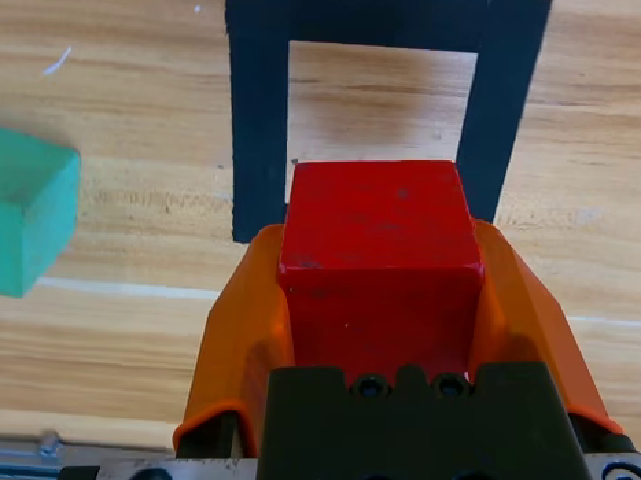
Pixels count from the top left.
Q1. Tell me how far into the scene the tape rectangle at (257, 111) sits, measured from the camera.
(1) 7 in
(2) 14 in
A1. 1

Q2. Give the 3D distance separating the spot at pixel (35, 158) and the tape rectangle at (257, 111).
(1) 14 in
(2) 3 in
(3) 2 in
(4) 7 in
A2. 2

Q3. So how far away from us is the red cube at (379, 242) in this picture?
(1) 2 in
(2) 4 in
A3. 2

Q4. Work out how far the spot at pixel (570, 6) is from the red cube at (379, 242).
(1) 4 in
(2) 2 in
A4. 1

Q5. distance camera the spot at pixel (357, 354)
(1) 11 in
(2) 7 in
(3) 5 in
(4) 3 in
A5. 3

